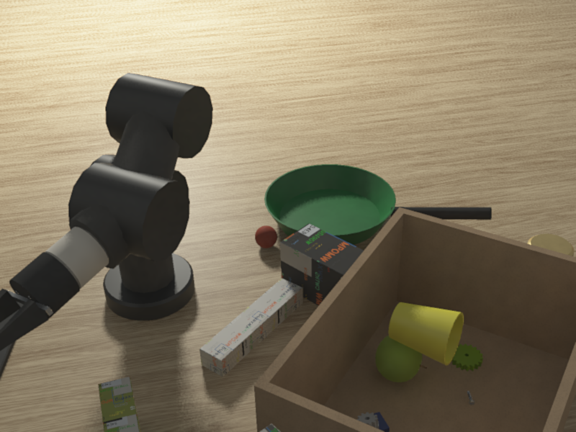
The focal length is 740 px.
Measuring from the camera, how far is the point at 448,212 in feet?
4.167

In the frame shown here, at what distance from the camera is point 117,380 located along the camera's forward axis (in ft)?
3.021

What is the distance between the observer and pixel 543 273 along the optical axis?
3.288 feet

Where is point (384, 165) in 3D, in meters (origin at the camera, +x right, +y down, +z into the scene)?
(0.200, -0.103, 1.521)

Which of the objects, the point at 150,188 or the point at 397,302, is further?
the point at 397,302

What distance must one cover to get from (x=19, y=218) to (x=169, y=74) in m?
0.693

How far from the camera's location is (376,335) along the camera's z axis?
1101 millimetres

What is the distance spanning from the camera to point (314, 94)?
181.5 centimetres

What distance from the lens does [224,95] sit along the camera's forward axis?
182.2 cm

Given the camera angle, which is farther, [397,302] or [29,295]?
[397,302]

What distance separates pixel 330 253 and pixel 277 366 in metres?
0.334

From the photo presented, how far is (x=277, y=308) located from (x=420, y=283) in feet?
0.724

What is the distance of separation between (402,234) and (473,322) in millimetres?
172

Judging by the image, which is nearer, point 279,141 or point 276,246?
point 276,246

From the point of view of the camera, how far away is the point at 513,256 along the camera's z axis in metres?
1.013

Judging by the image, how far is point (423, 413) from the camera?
977 millimetres

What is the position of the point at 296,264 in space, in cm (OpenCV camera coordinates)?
(1.3, 7.6, 115.6)
